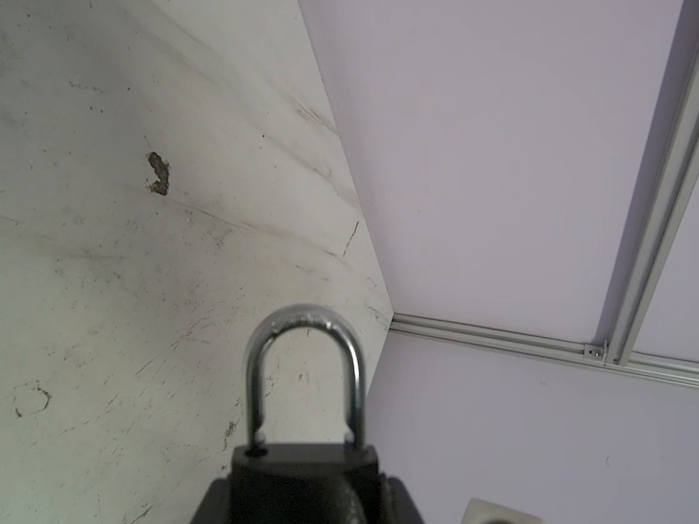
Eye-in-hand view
How much farther away does the surface at (473,404) sit than the surface at (135,507)? Answer in centimeters. A rough figure will do. 48 centimeters
Camera-to-surface at (619,373) range? Answer in centimeters. A rough figure will do. 77 centimeters
From this vantage point, how far off is the surface at (456,441)? Answer in centimeters. A rough figure will do. 76 centimeters
How far away does the surface at (18,142) sit from the point where this was shot? Answer in centimeters. A rough figure will do. 23 centimeters
Give me the depth of the surface at (44,63). Answer in centimeters. A rough figure will do. 24 centimeters
depth of the surface at (624,245)
Answer in centimeters. A rough figure will do. 61 centimeters
